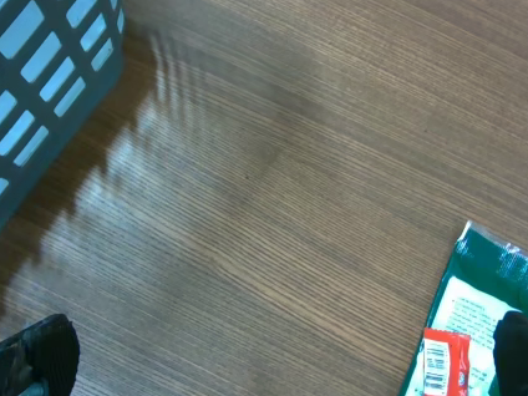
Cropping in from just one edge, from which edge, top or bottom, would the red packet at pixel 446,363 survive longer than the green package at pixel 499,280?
top
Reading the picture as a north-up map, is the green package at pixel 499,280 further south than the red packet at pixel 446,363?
no
